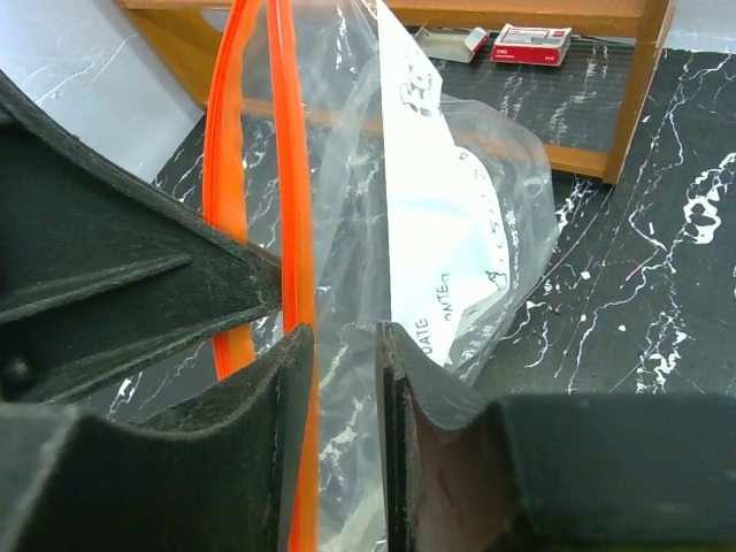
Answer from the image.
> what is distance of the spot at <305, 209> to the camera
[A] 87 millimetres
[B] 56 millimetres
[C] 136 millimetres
C
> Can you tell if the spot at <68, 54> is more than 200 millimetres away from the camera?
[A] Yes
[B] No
A
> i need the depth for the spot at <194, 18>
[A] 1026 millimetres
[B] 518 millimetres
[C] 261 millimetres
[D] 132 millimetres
B
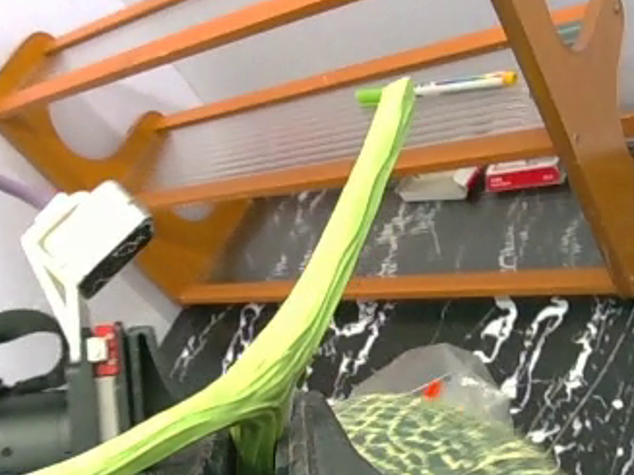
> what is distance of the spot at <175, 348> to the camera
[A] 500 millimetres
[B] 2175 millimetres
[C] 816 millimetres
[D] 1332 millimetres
C
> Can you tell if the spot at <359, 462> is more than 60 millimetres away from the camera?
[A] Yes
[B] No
A
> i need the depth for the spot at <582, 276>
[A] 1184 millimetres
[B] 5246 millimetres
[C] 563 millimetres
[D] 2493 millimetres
C
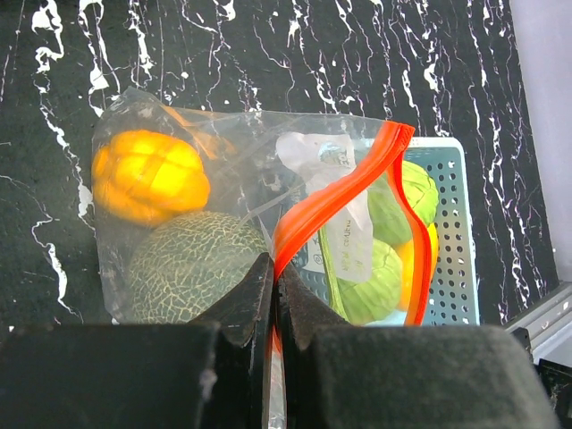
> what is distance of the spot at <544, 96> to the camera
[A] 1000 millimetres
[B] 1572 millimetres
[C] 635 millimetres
C
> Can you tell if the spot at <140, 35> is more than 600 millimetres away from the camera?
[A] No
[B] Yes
A
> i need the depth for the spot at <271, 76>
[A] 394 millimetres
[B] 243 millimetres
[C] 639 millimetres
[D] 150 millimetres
A
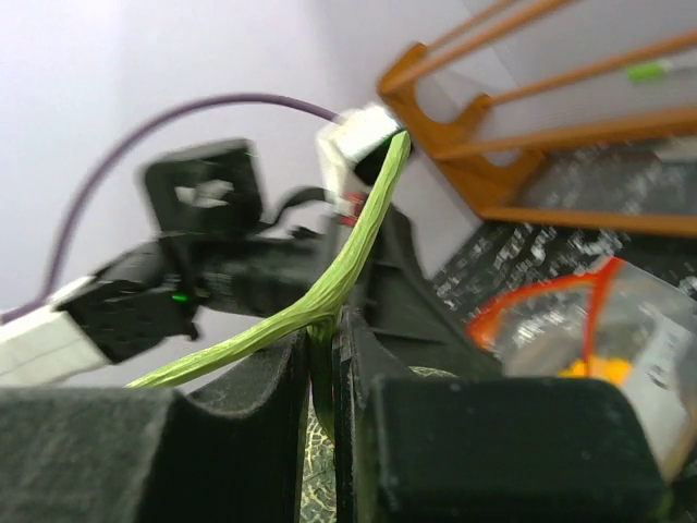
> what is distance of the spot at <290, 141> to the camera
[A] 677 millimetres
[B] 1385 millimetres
A
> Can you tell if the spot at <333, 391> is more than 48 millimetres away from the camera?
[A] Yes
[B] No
A
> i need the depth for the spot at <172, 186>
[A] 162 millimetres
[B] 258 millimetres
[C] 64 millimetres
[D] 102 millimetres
B
